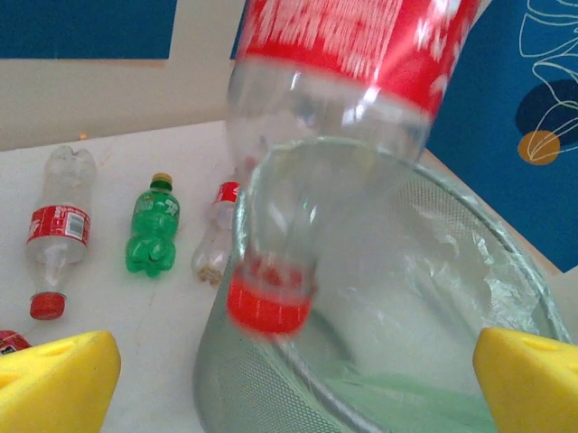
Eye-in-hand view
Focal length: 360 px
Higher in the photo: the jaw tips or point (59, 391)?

the jaw tips

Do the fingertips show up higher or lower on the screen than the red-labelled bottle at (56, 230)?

lower

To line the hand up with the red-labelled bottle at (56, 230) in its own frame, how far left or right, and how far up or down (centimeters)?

26.6 centimeters left / 11.4 centimeters down

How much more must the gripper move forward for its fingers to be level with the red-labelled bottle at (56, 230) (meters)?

0.279 meters

